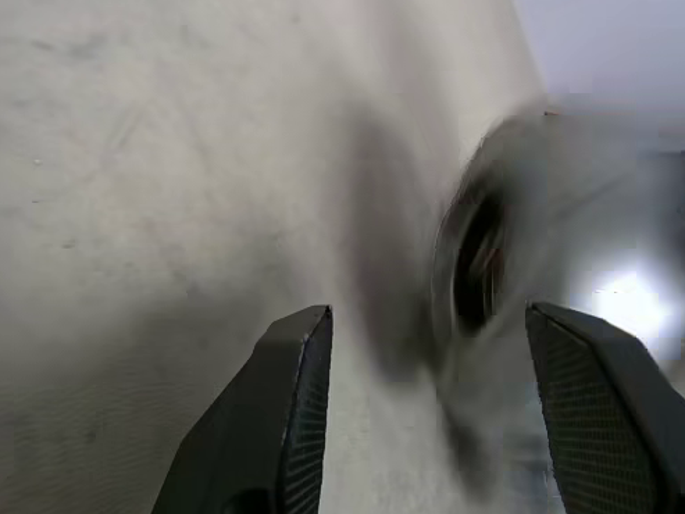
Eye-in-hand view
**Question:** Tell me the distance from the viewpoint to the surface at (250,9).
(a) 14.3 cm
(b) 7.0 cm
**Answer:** (a) 14.3 cm

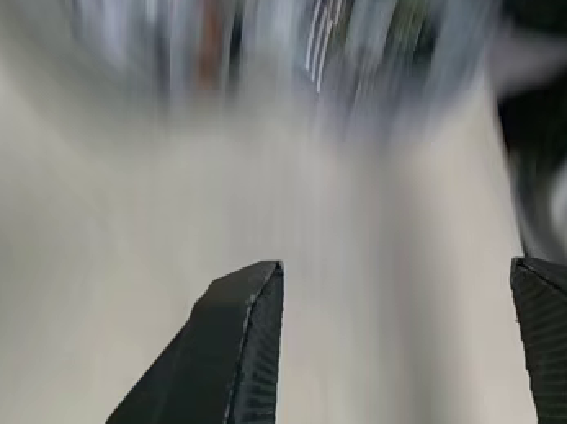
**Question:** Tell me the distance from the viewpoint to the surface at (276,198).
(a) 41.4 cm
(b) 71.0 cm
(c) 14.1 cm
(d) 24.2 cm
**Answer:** (d) 24.2 cm

